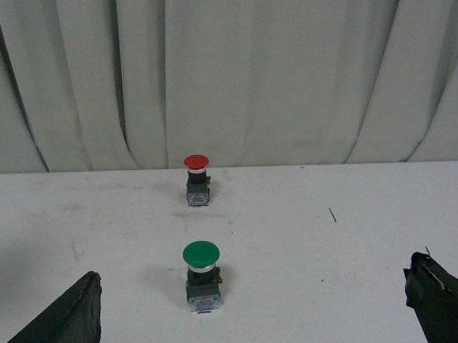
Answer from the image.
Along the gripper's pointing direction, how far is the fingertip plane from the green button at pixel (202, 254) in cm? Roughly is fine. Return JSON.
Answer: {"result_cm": 23}
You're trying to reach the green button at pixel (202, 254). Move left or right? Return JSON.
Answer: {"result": "left"}
